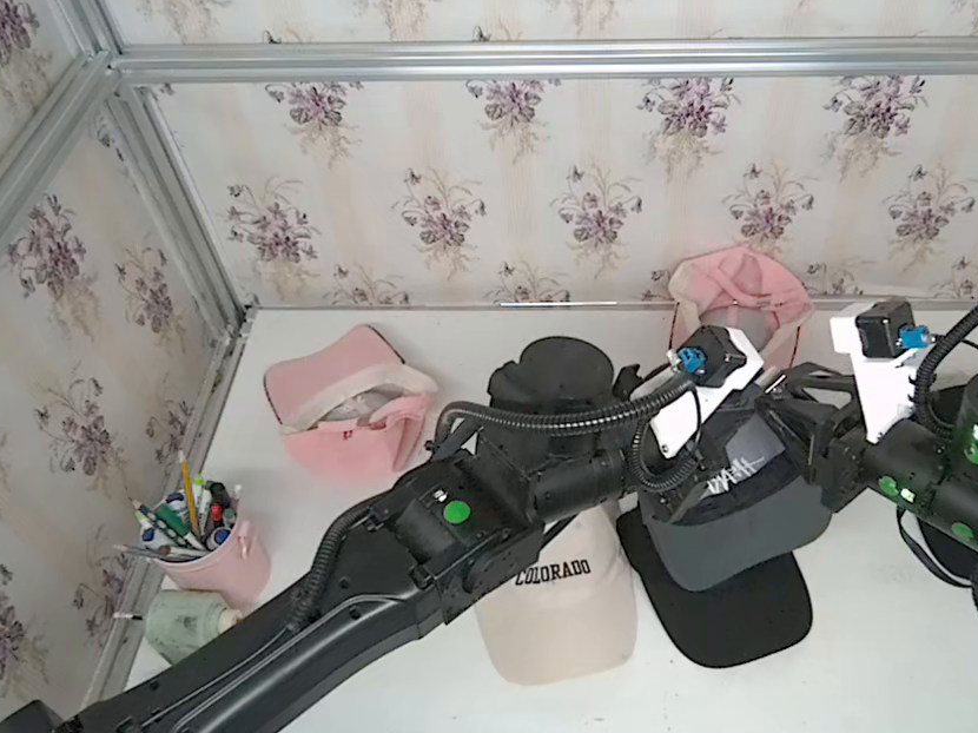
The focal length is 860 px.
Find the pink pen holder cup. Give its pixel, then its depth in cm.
(196, 533), 90.6 cm
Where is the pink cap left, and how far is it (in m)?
(355, 407), 1.105 m
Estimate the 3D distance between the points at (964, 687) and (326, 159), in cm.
96.7
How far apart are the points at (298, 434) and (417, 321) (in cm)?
26.6
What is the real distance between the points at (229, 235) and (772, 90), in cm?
74.6
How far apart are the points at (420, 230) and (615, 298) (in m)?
0.295
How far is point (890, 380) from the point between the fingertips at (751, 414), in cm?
11.8
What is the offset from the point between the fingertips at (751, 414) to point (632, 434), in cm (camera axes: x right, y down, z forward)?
-9.3, 1.1, -8.3
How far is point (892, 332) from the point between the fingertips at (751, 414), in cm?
13.9
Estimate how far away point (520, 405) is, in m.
0.486
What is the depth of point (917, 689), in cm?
88.4
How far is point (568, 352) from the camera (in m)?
0.520
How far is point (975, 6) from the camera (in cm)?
96.6
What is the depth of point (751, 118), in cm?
107.9
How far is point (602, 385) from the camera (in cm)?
50.0
